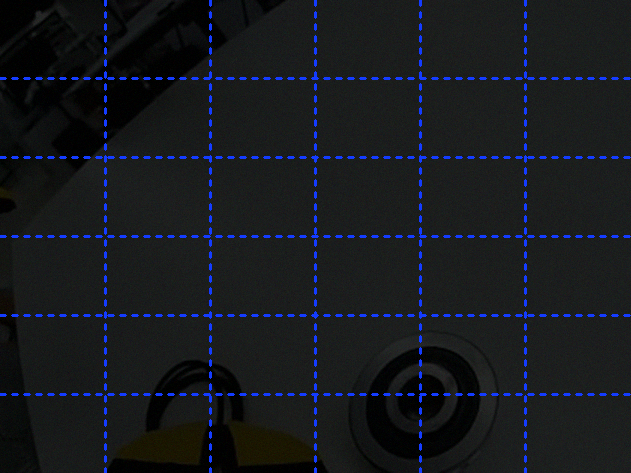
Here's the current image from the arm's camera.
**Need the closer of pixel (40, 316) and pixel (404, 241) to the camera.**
That's pixel (404, 241).

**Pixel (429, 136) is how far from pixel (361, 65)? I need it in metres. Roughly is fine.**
Roughly 0.13 meters.

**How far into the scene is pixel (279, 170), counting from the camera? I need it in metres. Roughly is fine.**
Estimated at 0.23 meters.

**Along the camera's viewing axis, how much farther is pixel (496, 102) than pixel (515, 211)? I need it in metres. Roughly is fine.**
by 0.05 meters

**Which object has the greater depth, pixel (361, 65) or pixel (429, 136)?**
That would be pixel (361, 65).

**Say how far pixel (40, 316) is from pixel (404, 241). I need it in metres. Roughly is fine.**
About 0.27 meters apart.

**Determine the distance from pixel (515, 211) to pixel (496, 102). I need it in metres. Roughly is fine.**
About 0.08 meters apart.

